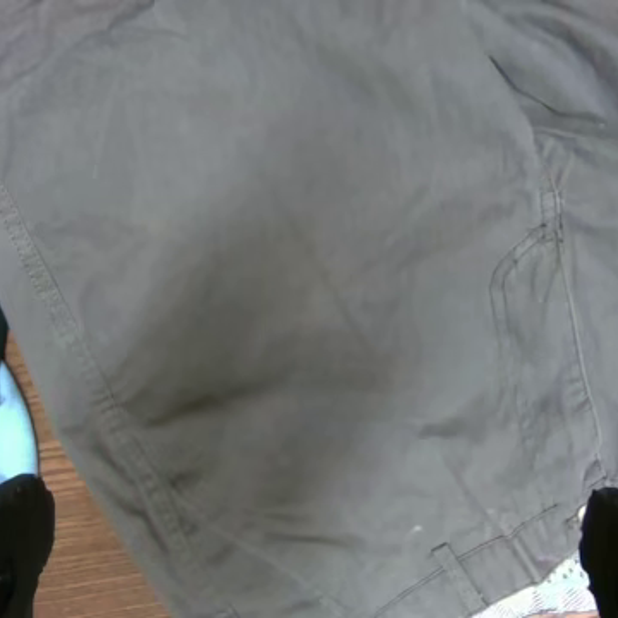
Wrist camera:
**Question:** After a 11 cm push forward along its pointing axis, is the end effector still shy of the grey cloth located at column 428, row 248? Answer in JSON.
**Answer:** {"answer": true}

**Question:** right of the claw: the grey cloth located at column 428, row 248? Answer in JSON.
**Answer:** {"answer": true}

